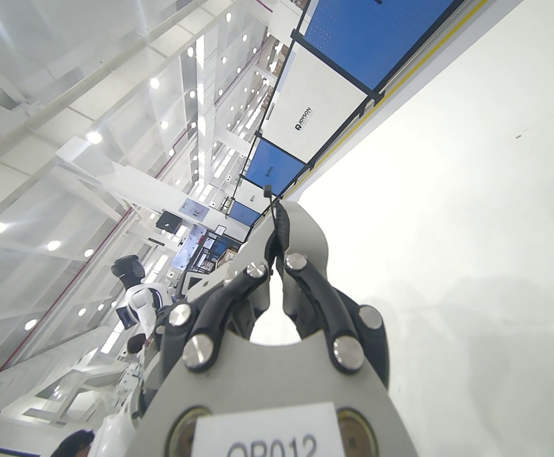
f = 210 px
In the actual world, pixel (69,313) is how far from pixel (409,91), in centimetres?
It comes to 872.6 cm.
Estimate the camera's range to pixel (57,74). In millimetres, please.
3949 mm.
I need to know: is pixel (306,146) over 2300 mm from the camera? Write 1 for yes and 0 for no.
1
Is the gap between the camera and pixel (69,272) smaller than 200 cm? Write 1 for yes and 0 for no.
0
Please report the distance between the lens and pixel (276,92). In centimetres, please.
Estimated at 239.2 cm.
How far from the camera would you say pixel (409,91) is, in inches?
62.0 in.
